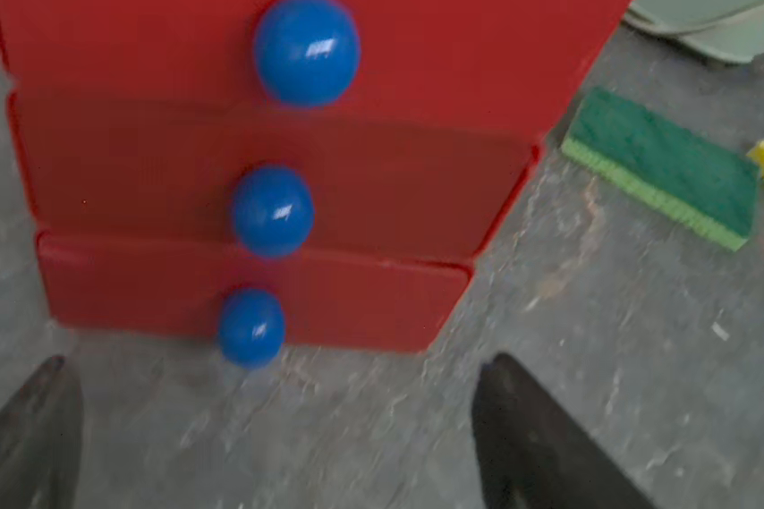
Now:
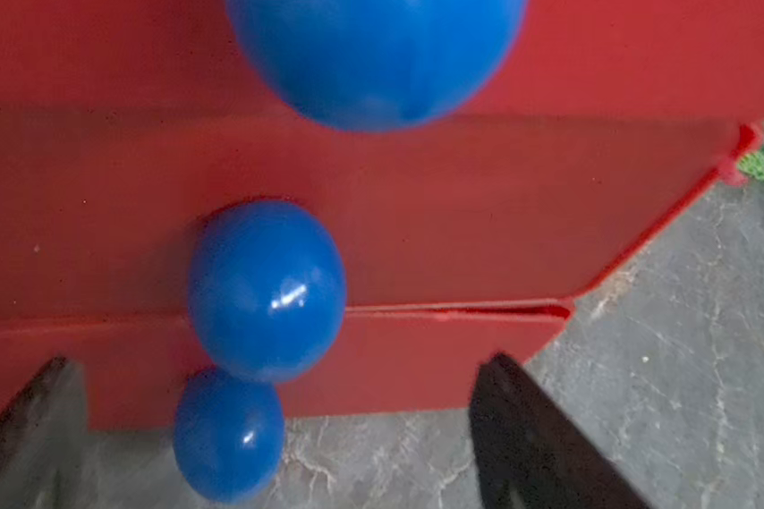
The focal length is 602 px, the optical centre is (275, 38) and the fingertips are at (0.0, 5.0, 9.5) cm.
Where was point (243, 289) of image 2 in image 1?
[259, 205]
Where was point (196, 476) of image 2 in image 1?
[228, 348]
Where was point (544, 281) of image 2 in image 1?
[448, 245]
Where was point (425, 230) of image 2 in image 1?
[365, 188]
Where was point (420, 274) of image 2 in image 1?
[369, 231]
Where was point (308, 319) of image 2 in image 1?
[292, 226]
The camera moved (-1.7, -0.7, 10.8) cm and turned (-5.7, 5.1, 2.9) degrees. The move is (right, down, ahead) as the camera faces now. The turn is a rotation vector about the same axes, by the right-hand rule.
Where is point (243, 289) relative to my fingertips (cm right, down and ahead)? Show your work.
Match in image 1: (259, 205)
Lens distortion: small
Corrected for the turn = (259, 205) rotated by (5.7, -5.1, -2.9) degrees = (213, 145)
Disparity in y = 145 - 289 = -144 px
Pixels from centre = 145 - 38 = 107 px
Depth = (focal length * move down - pixels from centre * move ahead) / disparity = (602 * (-0.7) - 107 * 10.8) / (-144) = (-421.4 - 1155.6) / (-144) = -1577 / (-144) = 11.0 cm
Right of the camera: about -0.6 cm
Down from the camera: about 4.3 cm
Offset = (right, down, depth) - fingertips = (-0.6, 4.3, 11.0) - (0.0, 5.0, 9.5) = (-0.6, -0.7, 1.5) cm
Would the fingertips close on that exact spot? no
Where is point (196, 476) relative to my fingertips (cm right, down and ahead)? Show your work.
Match in image 1: (228, 348)
Lens distortion: small
Corrected for the turn = (228, 348) rotated by (5.7, -5.1, -2.9) degrees = (191, 281)
Disparity in y = 281 - 476 = -195 px
Pixels from centre = 281 - 38 = 243 px
Depth = (focal length * move down - pixels from centre * move ahead) / disparity = (602 * (-0.7) - 243 * 10.8) / (-195) = (-421.4 - 2624.4) / (-195) = -3045.8 / (-195) = 15.6 cm
Right of the camera: about -2.1 cm
Down from the camera: about 10.6 cm
Offset = (right, down, depth) - fingertips = (-2.1, 10.6, 15.6) - (0.0, 5.0, 9.5) = (-2.1, 5.6, 6.1) cm
Would the fingertips close on that exact spot? no
